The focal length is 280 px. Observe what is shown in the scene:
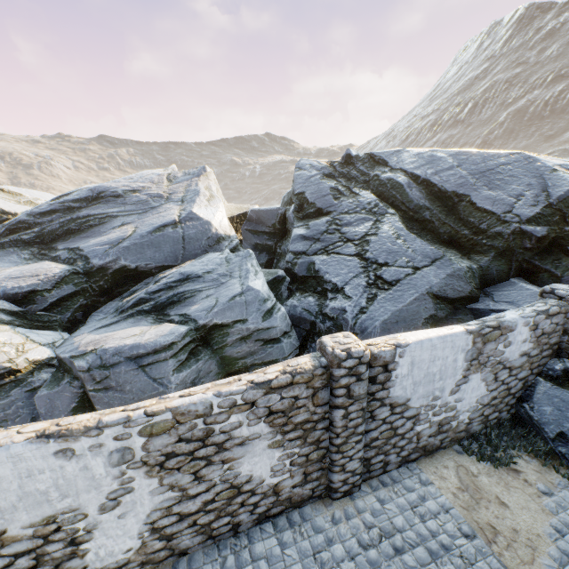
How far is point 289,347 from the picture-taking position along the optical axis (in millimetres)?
9047

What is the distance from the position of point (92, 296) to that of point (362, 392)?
1102 centimetres

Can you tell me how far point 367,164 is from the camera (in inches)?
545

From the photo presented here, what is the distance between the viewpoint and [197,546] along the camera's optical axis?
15.8 feet

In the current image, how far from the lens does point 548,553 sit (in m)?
4.61

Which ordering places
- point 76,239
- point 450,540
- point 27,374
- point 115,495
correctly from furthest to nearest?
point 76,239 > point 27,374 > point 450,540 > point 115,495

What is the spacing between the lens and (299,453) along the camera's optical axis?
4984mm

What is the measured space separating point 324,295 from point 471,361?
4.56 meters

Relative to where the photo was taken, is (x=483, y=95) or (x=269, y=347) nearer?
(x=269, y=347)

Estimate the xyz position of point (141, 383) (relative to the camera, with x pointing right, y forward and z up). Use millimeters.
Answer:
(-3489, 6957, -2424)

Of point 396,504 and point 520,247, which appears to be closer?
point 396,504

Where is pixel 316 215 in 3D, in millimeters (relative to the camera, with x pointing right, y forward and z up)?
(1407, 12680, 3071)

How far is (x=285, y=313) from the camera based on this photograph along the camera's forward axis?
9.04 metres

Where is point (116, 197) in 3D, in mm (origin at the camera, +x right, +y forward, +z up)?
(-8864, 15047, 4585)

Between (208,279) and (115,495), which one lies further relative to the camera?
(208,279)

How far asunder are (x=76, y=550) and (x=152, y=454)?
1.78 meters

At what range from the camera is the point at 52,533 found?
3.87 meters

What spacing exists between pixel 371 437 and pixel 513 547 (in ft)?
8.66

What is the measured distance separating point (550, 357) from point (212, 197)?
47.5ft

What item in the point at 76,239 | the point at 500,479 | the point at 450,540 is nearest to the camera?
the point at 450,540

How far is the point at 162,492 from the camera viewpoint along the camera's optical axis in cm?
427

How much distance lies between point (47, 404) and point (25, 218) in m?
12.3

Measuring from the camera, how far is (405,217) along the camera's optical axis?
36.8 feet
